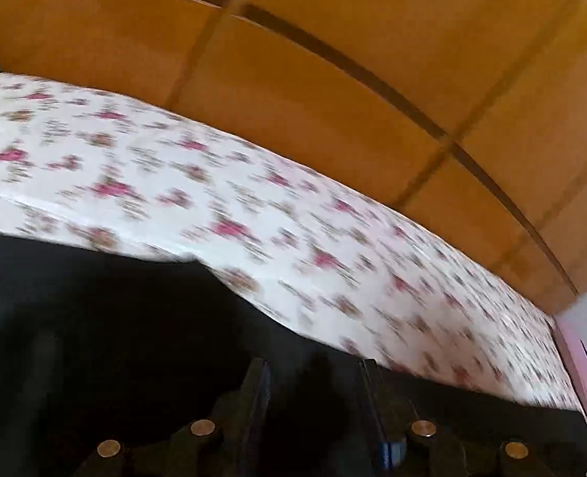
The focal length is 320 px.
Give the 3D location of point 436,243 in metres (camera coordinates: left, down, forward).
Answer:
(-0.244, 0.005, 0.506)

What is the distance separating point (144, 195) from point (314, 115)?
0.277 metres

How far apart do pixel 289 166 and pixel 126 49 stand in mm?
274

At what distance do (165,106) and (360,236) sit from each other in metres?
0.306

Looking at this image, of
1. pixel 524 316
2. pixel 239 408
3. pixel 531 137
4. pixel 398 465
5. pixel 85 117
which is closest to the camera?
pixel 398 465

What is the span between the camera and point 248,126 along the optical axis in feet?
1.367

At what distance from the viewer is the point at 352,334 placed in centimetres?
23.3

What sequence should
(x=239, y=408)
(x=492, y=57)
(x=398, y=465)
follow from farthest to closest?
(x=492, y=57) > (x=239, y=408) > (x=398, y=465)

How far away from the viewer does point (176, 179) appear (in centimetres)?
25.7

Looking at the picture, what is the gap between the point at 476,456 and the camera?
5.7 cm

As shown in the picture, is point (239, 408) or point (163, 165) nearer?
point (239, 408)

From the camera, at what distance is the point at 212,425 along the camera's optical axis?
7.0 cm

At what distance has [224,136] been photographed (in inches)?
14.50

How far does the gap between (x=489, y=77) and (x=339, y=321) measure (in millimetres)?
448

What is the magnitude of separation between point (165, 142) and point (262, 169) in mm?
113

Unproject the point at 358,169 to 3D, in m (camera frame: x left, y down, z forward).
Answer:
(-0.099, -0.109, 0.482)

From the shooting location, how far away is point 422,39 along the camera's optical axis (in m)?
0.352

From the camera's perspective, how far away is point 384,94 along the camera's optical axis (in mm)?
408

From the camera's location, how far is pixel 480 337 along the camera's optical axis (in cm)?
35.1

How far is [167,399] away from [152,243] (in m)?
0.118

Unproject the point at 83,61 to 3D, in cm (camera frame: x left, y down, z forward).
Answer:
(27.8, -24.4, 30.3)

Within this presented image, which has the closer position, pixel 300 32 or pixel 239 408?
pixel 239 408
